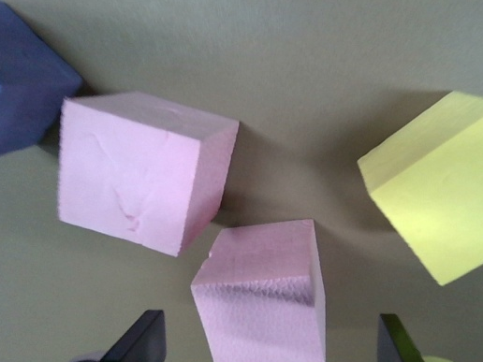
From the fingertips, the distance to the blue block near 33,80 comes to 16.6 cm.
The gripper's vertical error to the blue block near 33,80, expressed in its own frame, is 11.6 cm up.
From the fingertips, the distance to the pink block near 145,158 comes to 9.6 cm.
